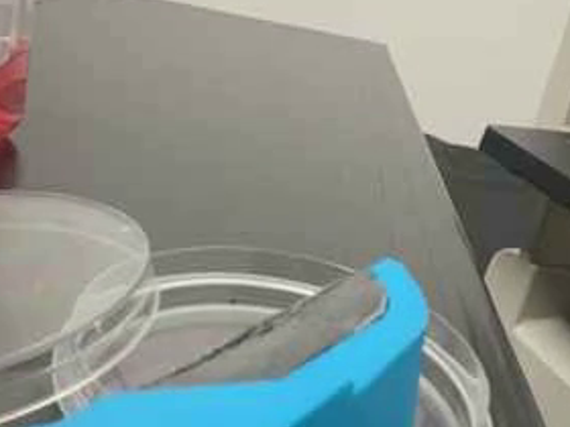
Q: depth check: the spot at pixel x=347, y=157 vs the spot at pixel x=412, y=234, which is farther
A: the spot at pixel x=347, y=157
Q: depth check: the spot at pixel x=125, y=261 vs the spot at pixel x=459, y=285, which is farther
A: the spot at pixel x=459, y=285
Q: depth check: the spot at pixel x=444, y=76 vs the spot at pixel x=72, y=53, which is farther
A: the spot at pixel x=444, y=76
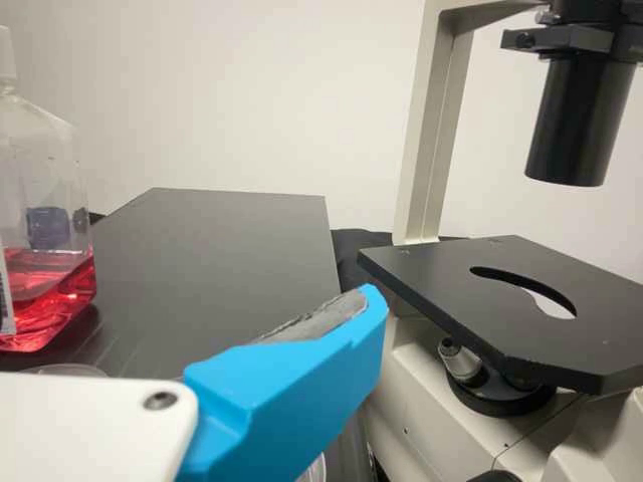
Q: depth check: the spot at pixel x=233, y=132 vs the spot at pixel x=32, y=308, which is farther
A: the spot at pixel x=233, y=132
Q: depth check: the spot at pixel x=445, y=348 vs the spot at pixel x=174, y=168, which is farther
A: the spot at pixel x=174, y=168
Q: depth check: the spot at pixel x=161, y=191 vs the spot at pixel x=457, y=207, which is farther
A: the spot at pixel x=457, y=207
